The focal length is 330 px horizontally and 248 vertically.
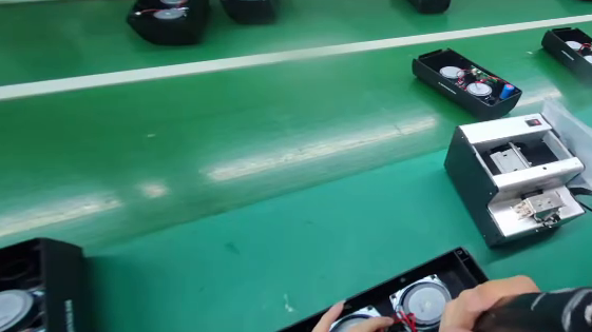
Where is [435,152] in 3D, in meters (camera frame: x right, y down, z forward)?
(0.211, -0.026, 0.526)

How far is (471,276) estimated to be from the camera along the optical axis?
1.115 ft

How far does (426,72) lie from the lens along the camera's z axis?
23.88 inches

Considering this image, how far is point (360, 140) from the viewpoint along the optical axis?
59.3 centimetres

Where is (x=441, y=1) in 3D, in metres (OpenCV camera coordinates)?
(0.346, -0.591, 0.805)

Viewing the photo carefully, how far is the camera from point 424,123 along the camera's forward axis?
22.79 inches

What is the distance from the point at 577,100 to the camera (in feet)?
2.051

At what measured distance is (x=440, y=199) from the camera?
0.474 m

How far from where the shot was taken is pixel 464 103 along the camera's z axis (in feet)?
1.813

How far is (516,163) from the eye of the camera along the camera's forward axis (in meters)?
0.348

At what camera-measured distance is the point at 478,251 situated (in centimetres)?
40.9

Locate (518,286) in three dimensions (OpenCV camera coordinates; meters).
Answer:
(0.126, 0.102, 0.176)
